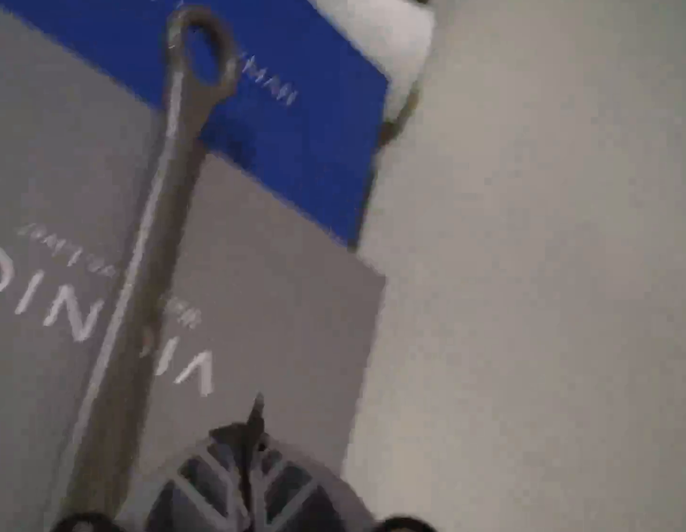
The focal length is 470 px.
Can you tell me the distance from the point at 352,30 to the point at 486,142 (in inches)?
5.22

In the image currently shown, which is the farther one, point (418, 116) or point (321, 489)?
point (418, 116)

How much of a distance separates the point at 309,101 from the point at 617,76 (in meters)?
0.186

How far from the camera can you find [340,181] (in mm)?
316

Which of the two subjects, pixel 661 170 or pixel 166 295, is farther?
pixel 661 170

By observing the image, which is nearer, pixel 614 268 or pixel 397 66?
pixel 614 268

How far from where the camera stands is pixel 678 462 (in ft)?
0.545

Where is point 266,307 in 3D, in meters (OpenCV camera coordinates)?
(-0.034, 0.018, 0.212)

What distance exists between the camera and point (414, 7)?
0.394 metres

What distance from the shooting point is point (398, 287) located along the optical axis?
328 mm

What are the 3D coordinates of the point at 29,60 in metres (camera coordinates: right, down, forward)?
(-0.114, -0.081, 0.152)

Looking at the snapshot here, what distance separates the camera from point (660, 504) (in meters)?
0.162

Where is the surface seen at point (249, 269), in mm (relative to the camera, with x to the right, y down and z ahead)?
(-41, 0, 209)

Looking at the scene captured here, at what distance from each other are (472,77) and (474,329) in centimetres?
22.6

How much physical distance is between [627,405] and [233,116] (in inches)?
9.28

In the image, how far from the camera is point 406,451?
0.838 feet

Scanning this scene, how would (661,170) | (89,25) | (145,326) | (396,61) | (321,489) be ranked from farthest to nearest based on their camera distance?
(396,61) → (661,170) → (89,25) → (145,326) → (321,489)

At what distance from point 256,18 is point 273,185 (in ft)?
0.350

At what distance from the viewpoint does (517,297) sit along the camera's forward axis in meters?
0.260

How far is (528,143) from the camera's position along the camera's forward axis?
0.311 m

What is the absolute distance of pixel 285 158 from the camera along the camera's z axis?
0.922 feet

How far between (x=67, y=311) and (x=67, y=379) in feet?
0.079

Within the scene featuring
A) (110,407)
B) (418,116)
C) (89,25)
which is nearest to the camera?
(110,407)
